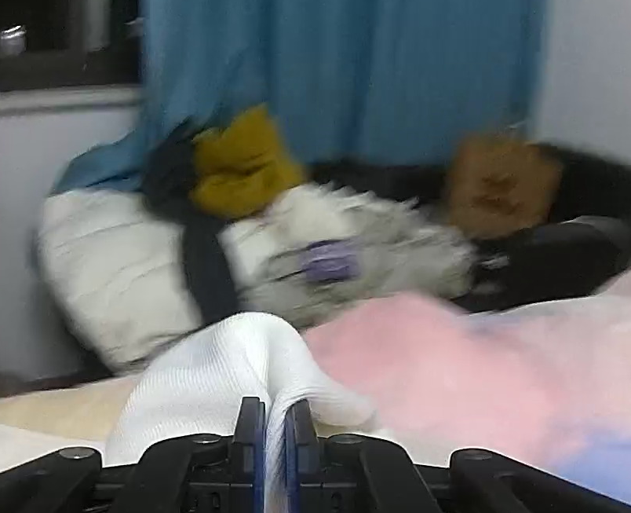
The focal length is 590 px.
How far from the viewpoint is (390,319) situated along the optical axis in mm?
767

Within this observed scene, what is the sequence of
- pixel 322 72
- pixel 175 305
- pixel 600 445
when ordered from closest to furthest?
pixel 600 445 → pixel 175 305 → pixel 322 72

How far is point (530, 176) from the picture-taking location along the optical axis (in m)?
1.762

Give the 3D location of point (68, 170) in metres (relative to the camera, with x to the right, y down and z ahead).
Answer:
(-0.616, -0.221, 1.374)

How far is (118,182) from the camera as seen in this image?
1355 millimetres

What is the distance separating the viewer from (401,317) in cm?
76.0

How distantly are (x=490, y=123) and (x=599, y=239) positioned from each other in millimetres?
845

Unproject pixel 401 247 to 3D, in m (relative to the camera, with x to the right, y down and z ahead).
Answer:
(0.197, -0.020, 1.338)

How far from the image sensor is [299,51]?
163.2 centimetres

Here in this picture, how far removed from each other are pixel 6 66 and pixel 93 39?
0.266 m

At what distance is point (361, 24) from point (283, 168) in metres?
0.682

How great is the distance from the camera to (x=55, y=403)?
2.142ft

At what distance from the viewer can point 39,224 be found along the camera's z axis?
1.244 metres

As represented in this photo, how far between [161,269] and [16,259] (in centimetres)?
60.9

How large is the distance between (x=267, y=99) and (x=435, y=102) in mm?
606

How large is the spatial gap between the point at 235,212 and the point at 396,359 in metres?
0.659

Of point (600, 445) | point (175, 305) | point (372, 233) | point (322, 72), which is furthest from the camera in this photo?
point (322, 72)

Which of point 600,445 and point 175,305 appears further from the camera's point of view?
point 175,305

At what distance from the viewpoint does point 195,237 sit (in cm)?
121.4

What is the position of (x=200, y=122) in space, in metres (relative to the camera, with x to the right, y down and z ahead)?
(-0.295, -0.349, 1.478)

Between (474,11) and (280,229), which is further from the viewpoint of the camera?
(474,11)

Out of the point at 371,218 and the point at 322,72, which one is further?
the point at 322,72

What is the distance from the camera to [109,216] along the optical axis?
1.241m
